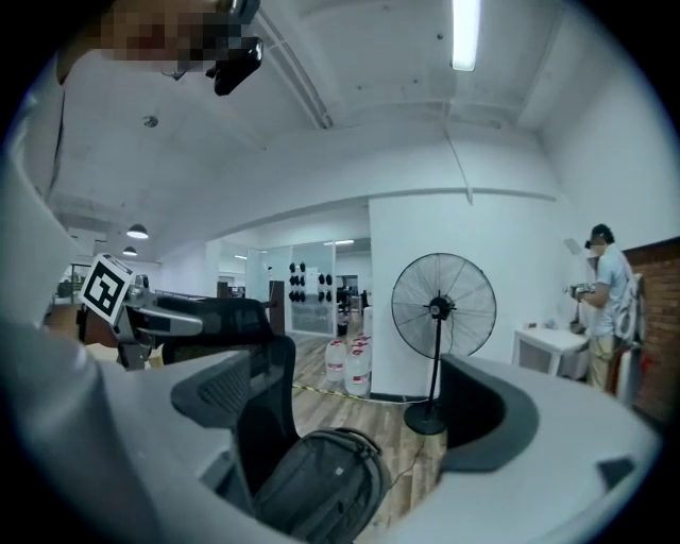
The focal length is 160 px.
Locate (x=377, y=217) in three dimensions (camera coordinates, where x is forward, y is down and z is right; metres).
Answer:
(1.558, -0.587, 0.377)

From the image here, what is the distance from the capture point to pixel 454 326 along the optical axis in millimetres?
976

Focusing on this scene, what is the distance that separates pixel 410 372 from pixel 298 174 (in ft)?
8.690

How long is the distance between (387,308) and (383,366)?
588mm

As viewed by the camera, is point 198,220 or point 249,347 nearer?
point 249,347

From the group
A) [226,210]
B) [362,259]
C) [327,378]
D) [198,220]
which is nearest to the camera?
[327,378]

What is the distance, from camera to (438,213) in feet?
4.443

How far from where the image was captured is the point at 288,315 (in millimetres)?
4165

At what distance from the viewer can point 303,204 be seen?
181.7cm

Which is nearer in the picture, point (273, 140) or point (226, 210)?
point (273, 140)

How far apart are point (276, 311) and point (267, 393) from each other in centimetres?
155.5

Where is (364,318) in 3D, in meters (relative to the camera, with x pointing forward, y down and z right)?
(2.581, 0.717, 0.402)

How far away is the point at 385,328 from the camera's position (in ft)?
4.817

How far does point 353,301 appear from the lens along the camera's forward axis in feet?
22.925

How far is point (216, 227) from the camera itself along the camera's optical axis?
2.471 meters

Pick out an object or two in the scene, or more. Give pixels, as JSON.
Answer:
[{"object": "backpack", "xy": [318, 485]}]

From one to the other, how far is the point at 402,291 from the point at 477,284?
1.845 feet

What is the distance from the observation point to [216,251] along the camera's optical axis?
3219 millimetres
